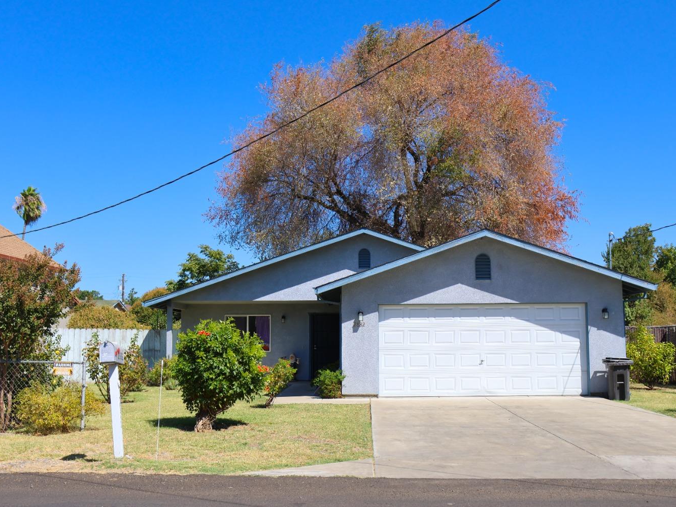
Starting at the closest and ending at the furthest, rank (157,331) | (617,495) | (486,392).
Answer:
(617,495), (486,392), (157,331)

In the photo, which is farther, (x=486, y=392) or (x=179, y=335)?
(x=486, y=392)

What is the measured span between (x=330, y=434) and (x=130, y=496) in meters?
4.48

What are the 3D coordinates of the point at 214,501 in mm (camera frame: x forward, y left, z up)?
(6978, 1271, -2561)

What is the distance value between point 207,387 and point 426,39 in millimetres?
22647

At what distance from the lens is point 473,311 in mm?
16797

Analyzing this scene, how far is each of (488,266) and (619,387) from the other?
4203mm

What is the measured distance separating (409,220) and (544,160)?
630 cm

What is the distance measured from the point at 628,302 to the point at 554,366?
21.0 metres

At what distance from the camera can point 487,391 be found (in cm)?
1674

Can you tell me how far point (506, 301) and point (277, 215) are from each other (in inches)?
548

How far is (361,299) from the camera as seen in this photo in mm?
16850

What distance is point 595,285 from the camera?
16.6m

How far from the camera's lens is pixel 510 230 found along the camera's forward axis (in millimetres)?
26140

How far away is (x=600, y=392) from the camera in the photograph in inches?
649

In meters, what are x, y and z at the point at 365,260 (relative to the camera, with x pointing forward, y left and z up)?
(20.25, -0.84, -0.21)

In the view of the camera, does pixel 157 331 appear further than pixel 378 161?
No

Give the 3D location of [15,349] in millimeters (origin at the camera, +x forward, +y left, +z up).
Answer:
(11978, 5681, -1699)

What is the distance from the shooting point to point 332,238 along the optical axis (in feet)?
64.7

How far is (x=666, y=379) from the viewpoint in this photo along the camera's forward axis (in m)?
18.8

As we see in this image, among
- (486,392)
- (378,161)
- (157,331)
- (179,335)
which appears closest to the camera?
(179,335)

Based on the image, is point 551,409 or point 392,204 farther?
point 392,204

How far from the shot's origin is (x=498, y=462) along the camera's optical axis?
8.95 m
